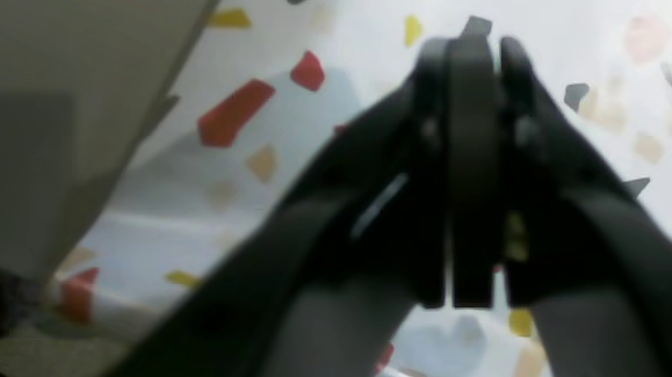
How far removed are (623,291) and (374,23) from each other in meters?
0.116

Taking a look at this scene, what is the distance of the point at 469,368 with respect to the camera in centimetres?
17.6

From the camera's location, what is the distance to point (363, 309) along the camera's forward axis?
0.092 metres

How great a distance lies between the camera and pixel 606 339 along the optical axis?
7.3cm

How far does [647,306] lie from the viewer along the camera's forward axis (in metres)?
0.063

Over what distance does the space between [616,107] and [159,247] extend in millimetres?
127

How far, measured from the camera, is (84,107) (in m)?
0.181

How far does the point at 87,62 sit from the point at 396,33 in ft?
0.266

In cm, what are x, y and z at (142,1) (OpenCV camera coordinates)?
(-5.0, -5.0, 17.5)

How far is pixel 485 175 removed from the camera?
9.5cm

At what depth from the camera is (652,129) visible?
6.55 inches

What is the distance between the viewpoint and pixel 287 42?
6.52 inches

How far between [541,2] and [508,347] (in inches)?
3.81

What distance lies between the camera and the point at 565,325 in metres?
0.088

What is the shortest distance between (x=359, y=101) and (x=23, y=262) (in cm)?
9.8

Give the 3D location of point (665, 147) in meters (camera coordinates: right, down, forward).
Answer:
(0.094, -0.011, 0.167)

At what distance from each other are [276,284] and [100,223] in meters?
0.111

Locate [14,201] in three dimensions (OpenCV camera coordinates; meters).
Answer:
(-0.082, 0.002, 0.187)
